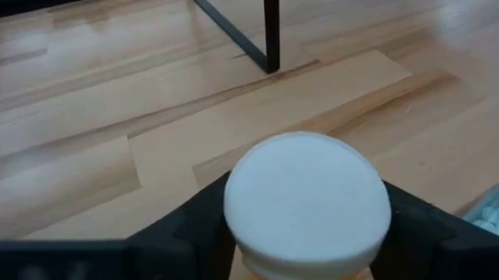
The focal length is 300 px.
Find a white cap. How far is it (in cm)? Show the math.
Location: (307, 203)
Edge pixels: (235, 238), (380, 179)
Apparent span = √((380 - 235)² + (238 - 179)²) = 157 px
Physical span ≈ 4.2 cm
Depth = focal length × physical span / apparent span = 300 × 4.2 / 157 = 8.0 cm
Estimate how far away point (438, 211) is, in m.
0.073
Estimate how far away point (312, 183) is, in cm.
8.2
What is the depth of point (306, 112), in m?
0.206
